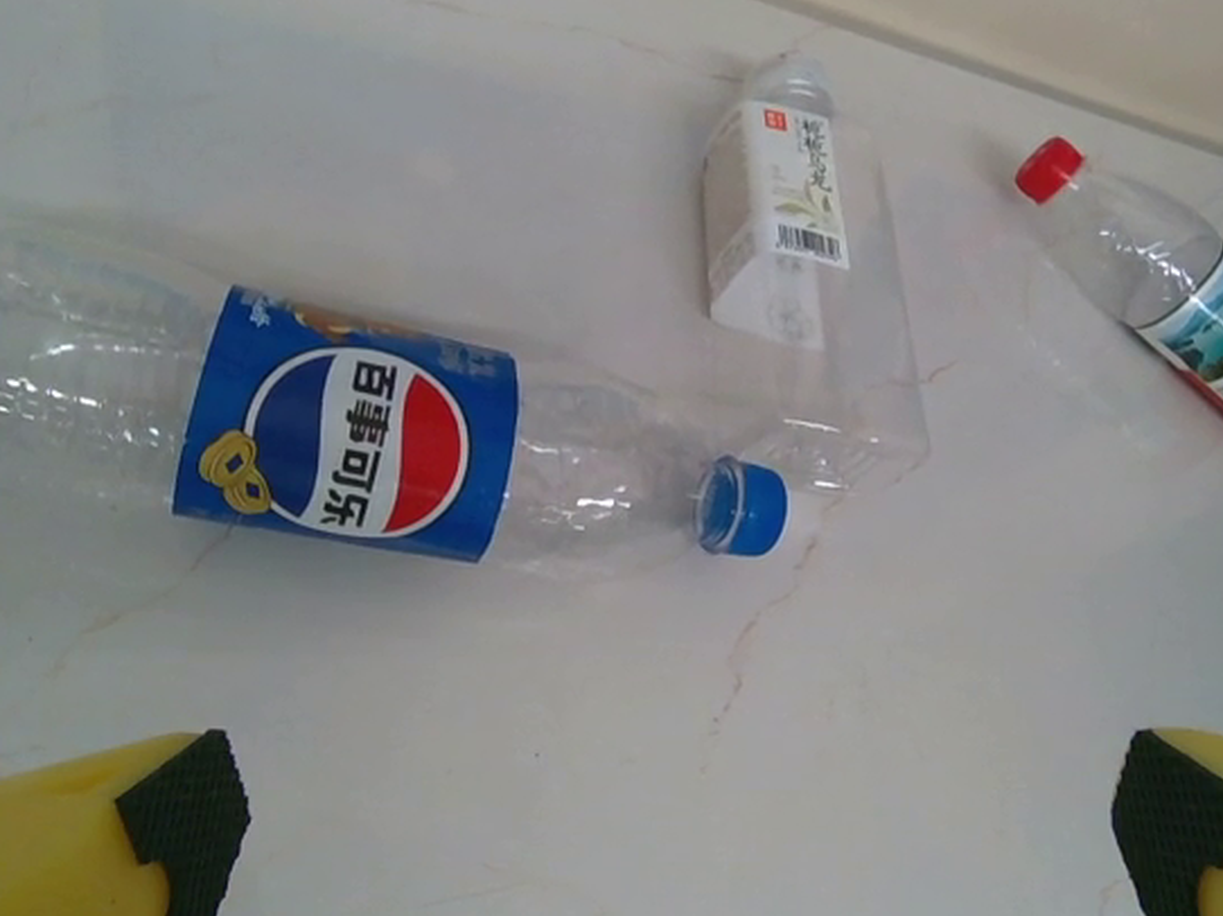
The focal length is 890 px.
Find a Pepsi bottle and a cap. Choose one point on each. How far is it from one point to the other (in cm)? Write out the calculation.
Pepsi bottle: pixel (238, 407), depth ~ 20.7 cm
Cap: pixel (743, 497), depth ~ 27.4 cm
Offset in the image plane ~ 12.7 cm
Depth offset = 27.4 - 20.7 = 6.7 cm
Total distance = sqrt(offset in the image plane**2 + depth offset**2) = sqrt(12.7**2 + 6.7**2) = 14.4 cm
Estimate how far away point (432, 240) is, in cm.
31.5
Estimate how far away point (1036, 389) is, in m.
0.430
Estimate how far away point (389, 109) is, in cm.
33.1
